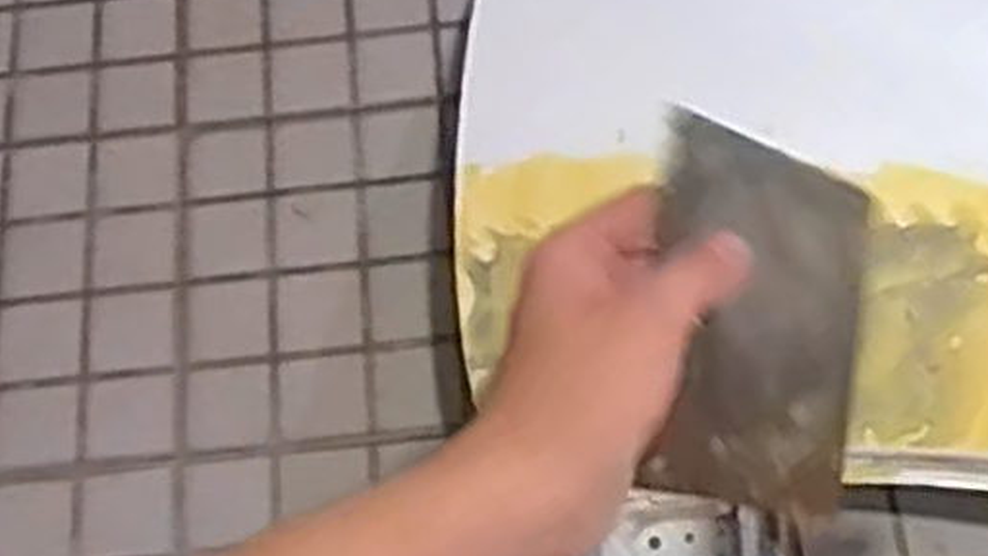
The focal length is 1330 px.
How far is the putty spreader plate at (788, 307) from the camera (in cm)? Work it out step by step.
Edges: (765, 142), (731, 506)
Real size ≈ 12.9 cm
Apparent size = √((765 - 731)² + (506 - 142)²) = 366 px
Depth = focal length × real size / apparent size = 1330 × 12.9 / 366 = 46.9 cm
